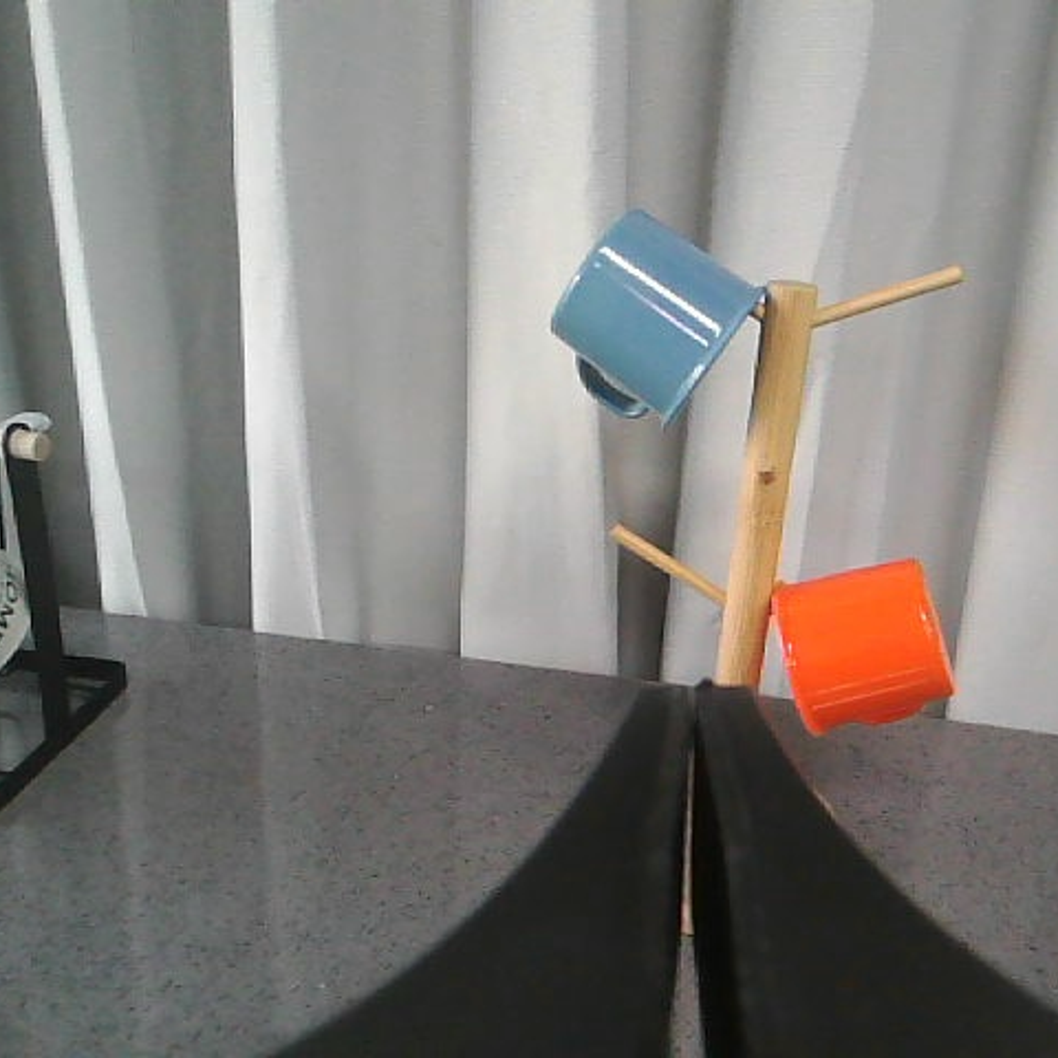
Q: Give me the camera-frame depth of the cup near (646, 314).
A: about 443 mm
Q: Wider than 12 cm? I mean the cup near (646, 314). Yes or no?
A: no
